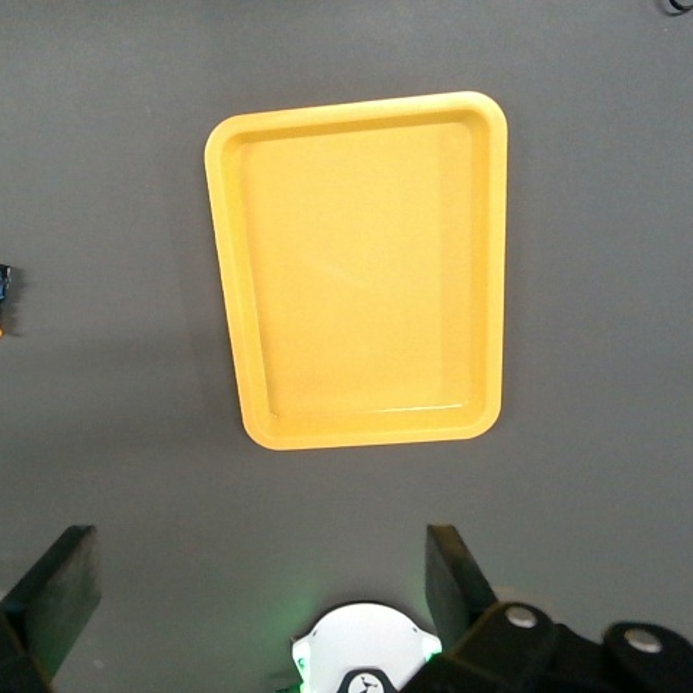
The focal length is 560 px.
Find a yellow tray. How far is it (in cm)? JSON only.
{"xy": [360, 212], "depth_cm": 53.4}
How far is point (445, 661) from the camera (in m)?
0.086
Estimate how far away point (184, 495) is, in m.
0.662
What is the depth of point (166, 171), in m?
0.534
